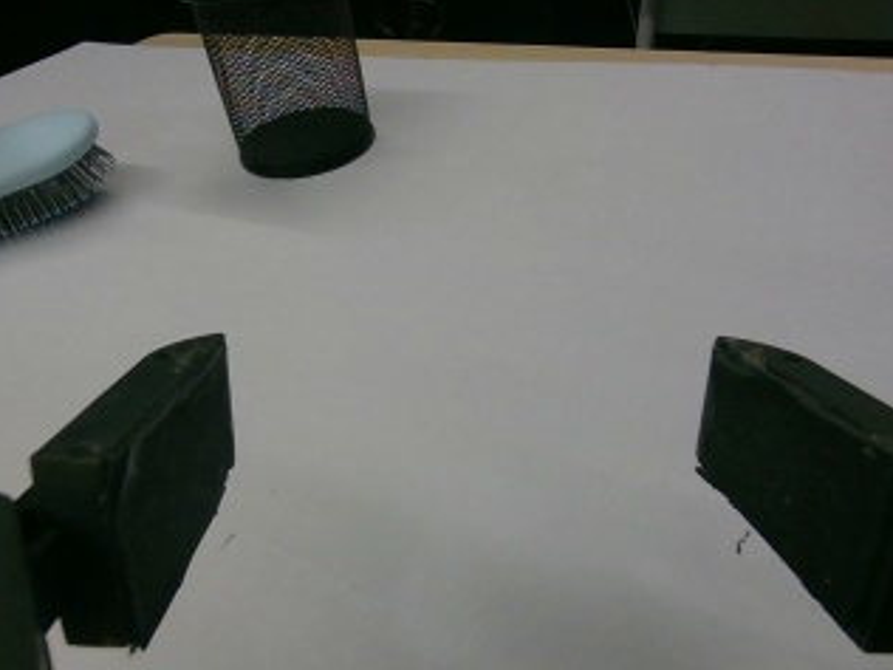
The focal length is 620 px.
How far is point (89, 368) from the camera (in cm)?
24.8
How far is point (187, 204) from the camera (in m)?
0.342
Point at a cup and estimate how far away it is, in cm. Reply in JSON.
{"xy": [278, 35], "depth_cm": 29.7}
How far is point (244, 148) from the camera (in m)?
0.350
